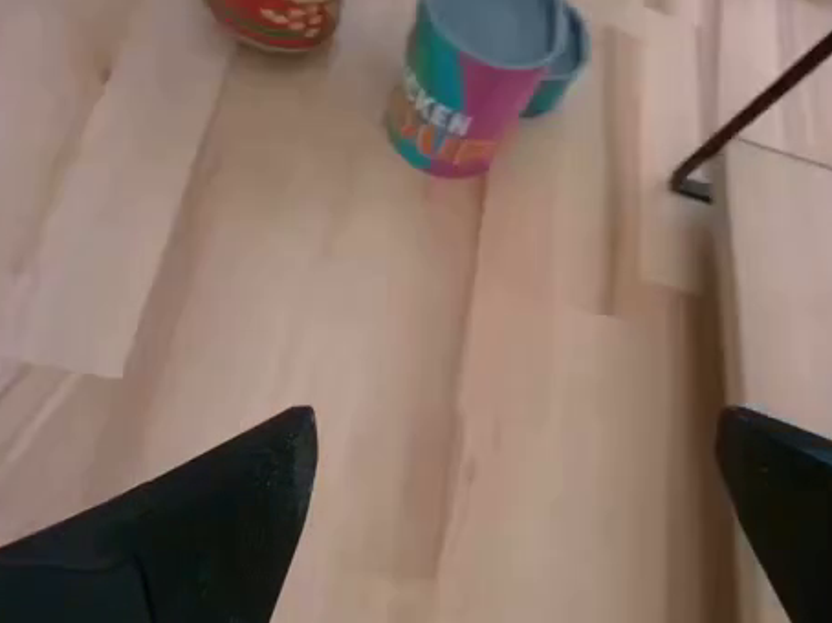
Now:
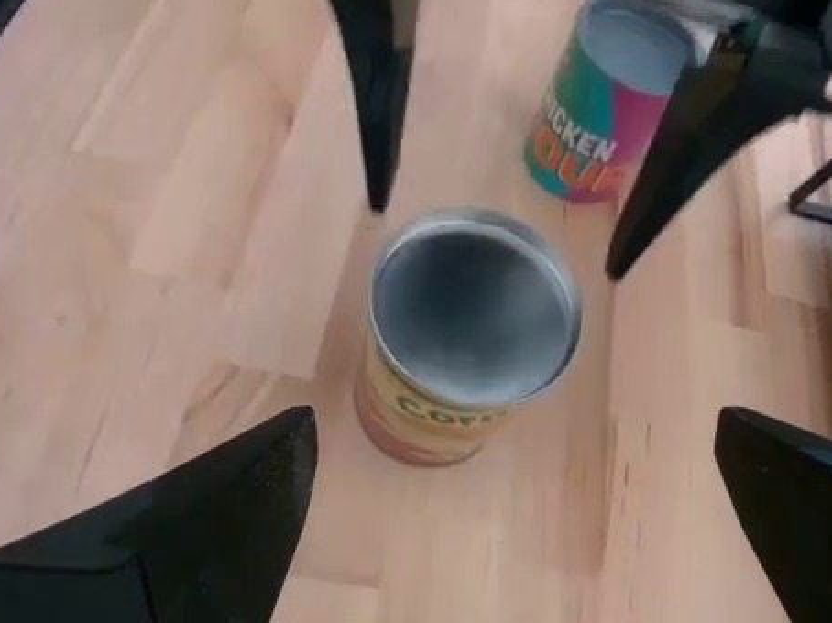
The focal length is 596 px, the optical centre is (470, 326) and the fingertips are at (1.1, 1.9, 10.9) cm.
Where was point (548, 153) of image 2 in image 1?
[404, 121]
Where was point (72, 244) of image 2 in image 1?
out of view
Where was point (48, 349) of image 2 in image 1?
out of view
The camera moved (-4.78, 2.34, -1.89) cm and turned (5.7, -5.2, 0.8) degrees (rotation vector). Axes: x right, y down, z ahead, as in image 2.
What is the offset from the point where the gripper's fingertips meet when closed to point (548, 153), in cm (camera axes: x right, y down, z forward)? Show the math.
In image 1: (404, 121)
Lens distortion: small
With the camera's turn undone = (404, 121) rotated by (-5.7, 5.2, -0.8) degrees = (457, 187)
Disparity in x = 457 − 548 = -91 px
Pixels from centre = 457 − 470 = -13 px
Depth = (focal length × move right − pixels from centre × move ahead) ÷ disparity = (596 × (-4.78) − (-13) × (-1.89)) ÷ (-91) = (-2848.88 − 24.57) ÷ (-91) = -2873.45 ÷ (-91) = 31.6 cm
Right of the camera = (x − centre x) × depth ÷ focal length = (548 − 470) × 31.6 ÷ 596 = 4.1 cm
Down from the camera = (y − centre y) × depth ÷ focal length = (153 − 326) × 31.6 ÷ 596 = -9.2 cm
Offset = (right, down, depth) − fingertips = (4.1, -9.2, 31.6) − (1.1, 1.9, 10.9) = (3.0, -11.1, 20.7) cm
Between the fingers? no
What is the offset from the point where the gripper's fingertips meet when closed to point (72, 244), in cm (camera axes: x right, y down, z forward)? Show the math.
In image 1: out of view, so can't triangulate
Depth by eye ≈ 26.5 cm
Right of the camera ≈ -17.9 cm
Down from the camera ≈ -3.7 cm
Offset = (right, down, depth) − fingertips = (-17.9, -3.7, 26.5) − (1.1, 1.9, 10.9) = (-19.0, -5.6, 15.6) cm
Between the fingers? no
